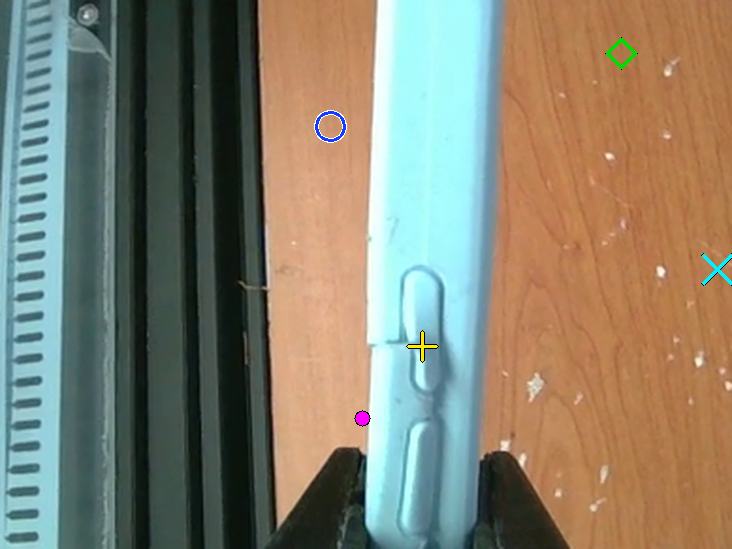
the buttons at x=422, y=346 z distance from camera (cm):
7.3
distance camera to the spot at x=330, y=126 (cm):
37.6
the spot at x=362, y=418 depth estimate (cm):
35.0
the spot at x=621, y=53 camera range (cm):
33.7
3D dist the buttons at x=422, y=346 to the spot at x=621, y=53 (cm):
30.9
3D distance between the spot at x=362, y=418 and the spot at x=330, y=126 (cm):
14.6
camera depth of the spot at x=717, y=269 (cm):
31.1
